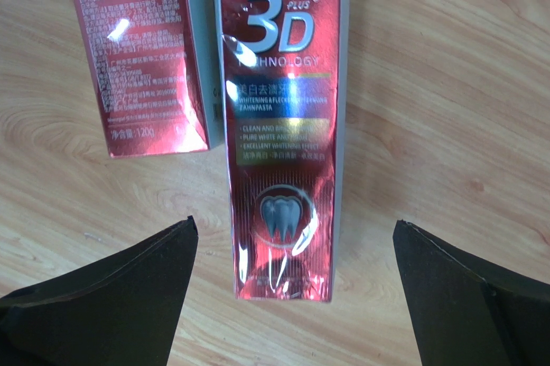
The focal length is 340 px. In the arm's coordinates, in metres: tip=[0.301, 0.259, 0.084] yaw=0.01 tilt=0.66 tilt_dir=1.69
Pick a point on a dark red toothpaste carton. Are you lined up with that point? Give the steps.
Dark red toothpaste carton: at (285, 150)
Where the gripper would land if lowered straight down: (298, 209)
Offset right in the picture ≈ -0.007 m
Offset up in the picture ≈ 0.031 m
Picture right, in the arm's axes = (cos(yaw), sin(yaw)) = (cos(0.01), sin(0.01)) = (1.000, 0.010)
Picture up, in the arm's axes = (-sin(yaw), cos(yaw)) = (-0.010, 1.000)
Move = offset right * picture right + offset up * picture up = -0.007 * (1.000, 0.010) + 0.031 * (-0.010, 1.000) = (-0.007, 0.031) m
Target = tip + move = (0.301, 0.259) + (-0.007, 0.031) = (0.294, 0.290) m
Length of the move = sqrt((-0.007)^2 + 0.031^2) = 0.032 m
Lined up (within 0.02 m)? 0.032 >= 0.02, so no
